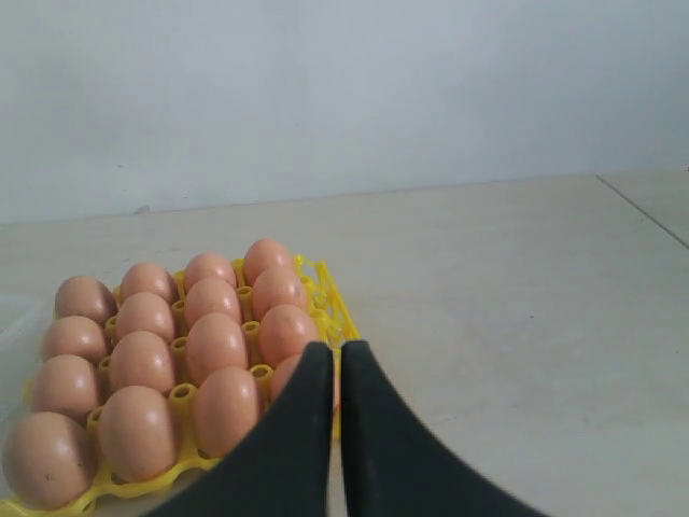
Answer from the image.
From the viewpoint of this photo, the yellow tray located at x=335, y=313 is 17 inches away.
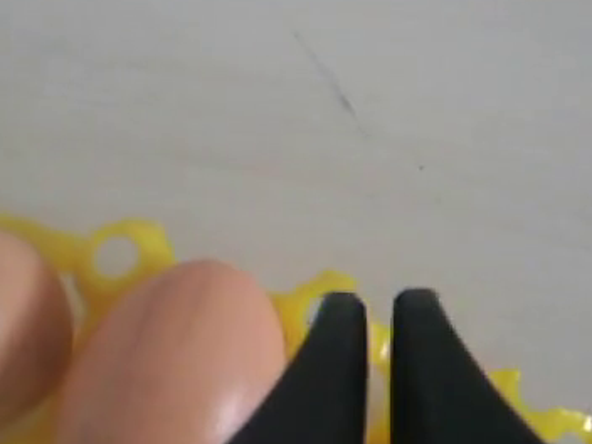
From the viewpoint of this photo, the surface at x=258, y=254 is 9 inches away.
